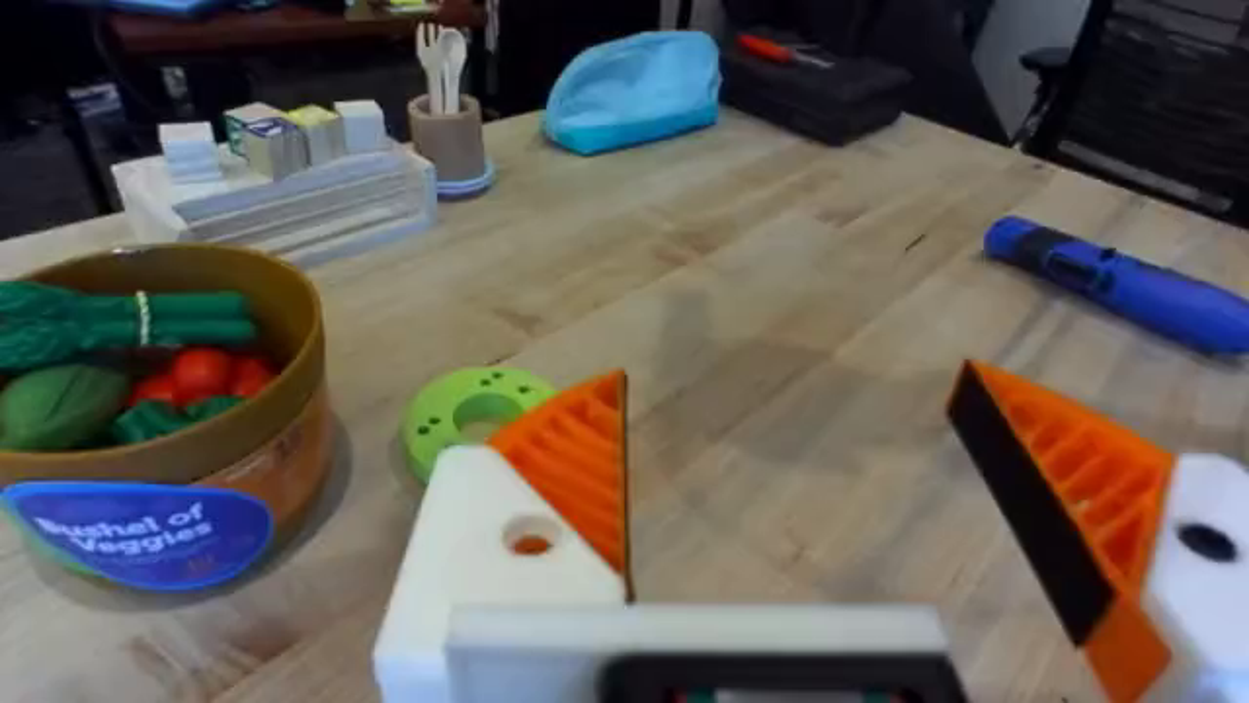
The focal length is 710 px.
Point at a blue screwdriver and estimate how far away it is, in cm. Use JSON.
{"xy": [1173, 303], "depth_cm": 52.9}
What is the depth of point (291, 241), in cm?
49.5
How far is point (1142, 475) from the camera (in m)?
0.118
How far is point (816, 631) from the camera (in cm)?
8.7
